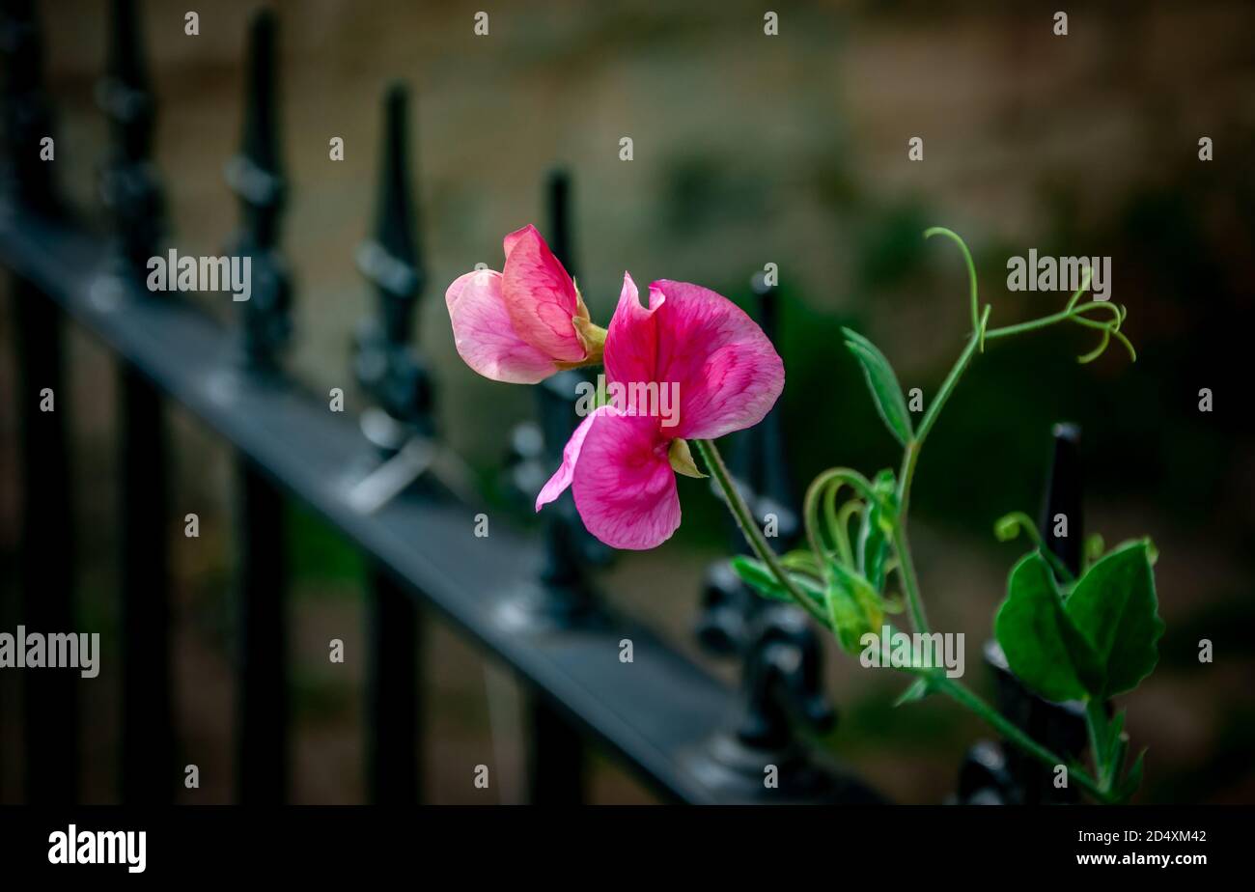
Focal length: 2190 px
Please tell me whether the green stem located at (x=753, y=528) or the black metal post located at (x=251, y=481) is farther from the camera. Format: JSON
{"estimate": "black metal post"}
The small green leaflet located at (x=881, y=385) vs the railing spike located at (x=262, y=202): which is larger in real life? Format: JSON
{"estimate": "railing spike"}
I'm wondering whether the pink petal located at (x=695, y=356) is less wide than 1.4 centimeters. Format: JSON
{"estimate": false}
